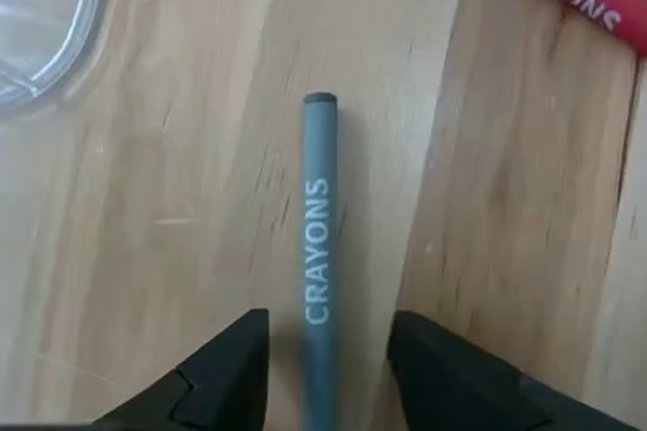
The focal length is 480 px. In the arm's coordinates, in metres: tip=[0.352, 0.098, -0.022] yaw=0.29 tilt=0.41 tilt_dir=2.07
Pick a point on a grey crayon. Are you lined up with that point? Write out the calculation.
Grey crayon: at (318, 282)
Going straight down, the gripper lands at: (341, 334)
Offset right in the image ≈ -0.005 m
Offset up in the image ≈ 0.012 m
Image right, in the arm's axes = (cos(yaw), sin(yaw)) = (cos(0.29), sin(0.29)) = (0.958, 0.286)
Image up, in the arm's axes = (-sin(yaw), cos(yaw)) = (-0.286, 0.958)
Move = offset right × image right + offset up × image up = -0.005 × (0.958, 0.286) + 0.012 × (-0.286, 0.958) = (-0.008, 0.010) m
Target = tip + move = (0.352, 0.098) + (-0.008, 0.010) = (0.344, 0.108) m
Distance to move = √((-0.008)² + 0.010²) = 0.013 m
Lined up (within 0.02 m)? 0.013 < 0.02, so yes
